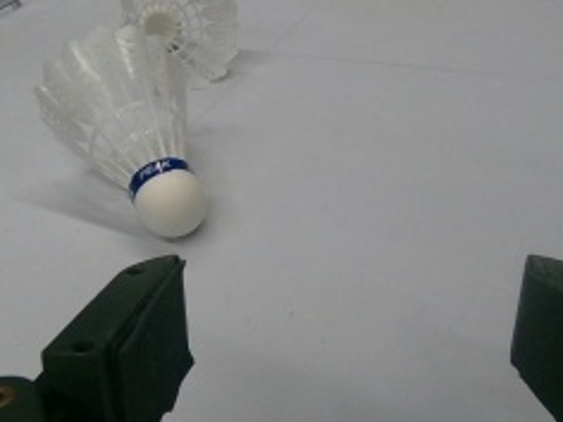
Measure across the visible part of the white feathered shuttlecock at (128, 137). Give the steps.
Actual span ≈ 4.8 cm
Opposite edges: (99, 166), (182, 84)
Apparent span = √((182 - 99)² + (166 - 84)²) = 117 px
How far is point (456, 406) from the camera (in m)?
0.138
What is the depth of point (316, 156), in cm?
22.5
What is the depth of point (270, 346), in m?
0.158
